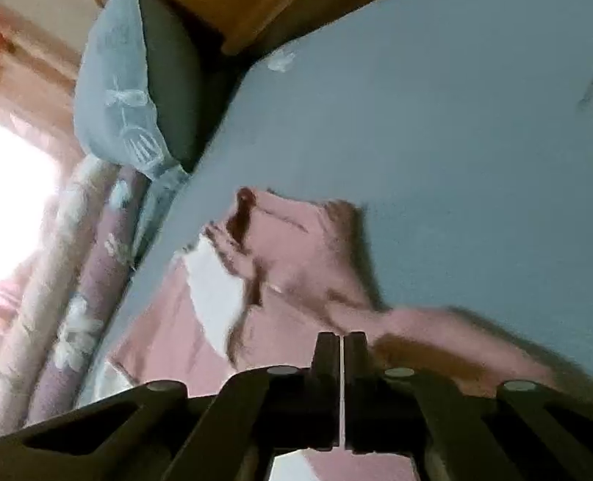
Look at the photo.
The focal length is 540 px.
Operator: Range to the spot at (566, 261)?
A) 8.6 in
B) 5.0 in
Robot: B)
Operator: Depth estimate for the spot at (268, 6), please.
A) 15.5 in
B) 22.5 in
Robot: B)
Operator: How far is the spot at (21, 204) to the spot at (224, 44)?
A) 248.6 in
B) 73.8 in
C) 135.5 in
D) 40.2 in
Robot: B)
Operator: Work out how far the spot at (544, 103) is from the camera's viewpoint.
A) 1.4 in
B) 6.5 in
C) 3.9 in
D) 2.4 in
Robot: B)
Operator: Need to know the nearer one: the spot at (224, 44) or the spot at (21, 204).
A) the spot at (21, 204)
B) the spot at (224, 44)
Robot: B)
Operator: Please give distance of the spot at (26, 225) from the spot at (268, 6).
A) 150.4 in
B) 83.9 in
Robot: B)
